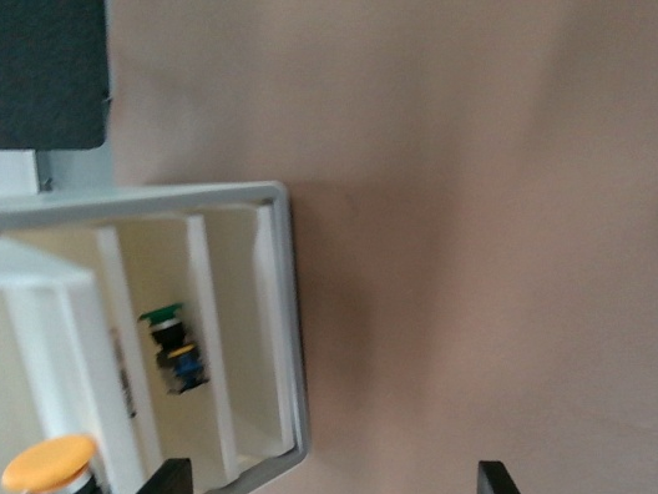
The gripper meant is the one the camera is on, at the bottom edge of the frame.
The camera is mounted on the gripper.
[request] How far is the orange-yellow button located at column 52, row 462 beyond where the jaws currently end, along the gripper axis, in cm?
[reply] About 12.5 cm, forward only.
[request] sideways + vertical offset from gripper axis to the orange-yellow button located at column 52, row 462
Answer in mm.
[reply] You'd move 181 mm to the left and 45 mm down.
